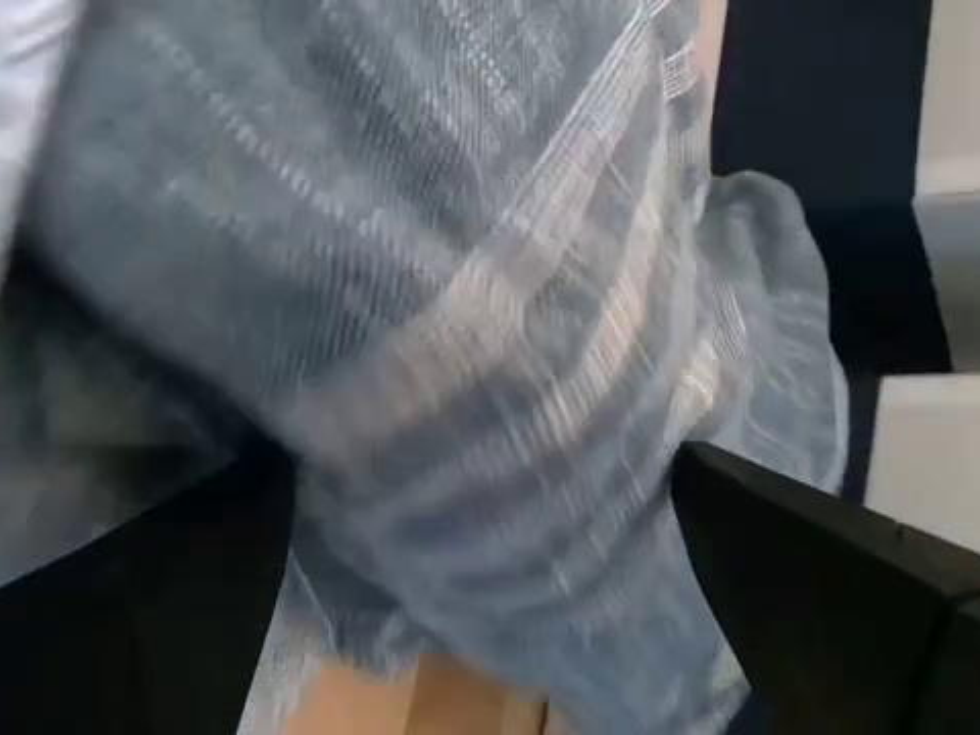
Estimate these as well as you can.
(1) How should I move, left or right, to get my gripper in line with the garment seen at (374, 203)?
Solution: left
